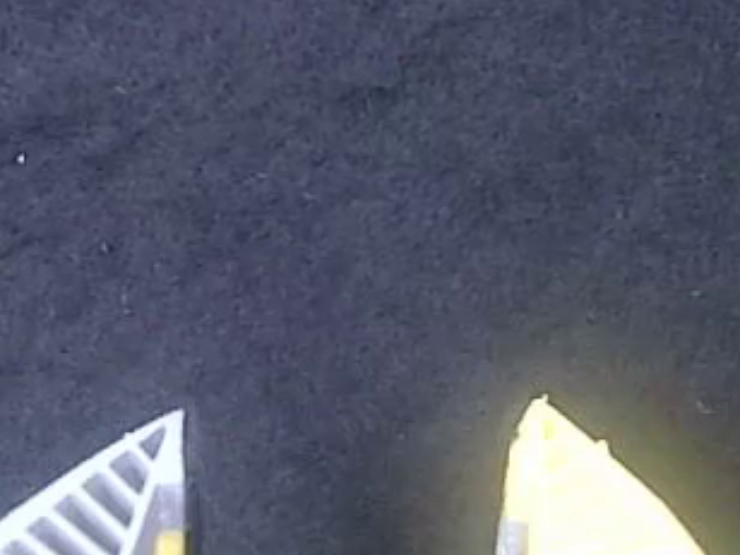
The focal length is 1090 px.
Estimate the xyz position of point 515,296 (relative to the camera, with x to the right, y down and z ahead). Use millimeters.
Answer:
(23, 3, 179)

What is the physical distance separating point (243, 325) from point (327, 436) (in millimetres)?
22

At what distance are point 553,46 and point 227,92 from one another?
0.06 meters

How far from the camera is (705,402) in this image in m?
0.18

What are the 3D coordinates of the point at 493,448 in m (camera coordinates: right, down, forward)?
(0.020, 0.027, 0.175)

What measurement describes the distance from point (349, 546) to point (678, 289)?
0.07 meters

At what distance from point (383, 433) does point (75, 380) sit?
0.160 feet

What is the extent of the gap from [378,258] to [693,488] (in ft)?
0.21

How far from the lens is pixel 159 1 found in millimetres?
173

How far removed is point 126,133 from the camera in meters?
0.17

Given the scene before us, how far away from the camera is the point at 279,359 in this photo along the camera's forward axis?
0.562ft

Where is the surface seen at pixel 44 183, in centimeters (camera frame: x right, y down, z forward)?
(-5.1, -1.5, 16.8)

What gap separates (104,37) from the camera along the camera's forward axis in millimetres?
171

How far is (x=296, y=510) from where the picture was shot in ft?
0.56

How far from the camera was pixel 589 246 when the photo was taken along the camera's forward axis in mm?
181

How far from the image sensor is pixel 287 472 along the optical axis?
0.17 metres

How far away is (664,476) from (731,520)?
0.01 meters

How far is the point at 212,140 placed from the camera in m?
0.17
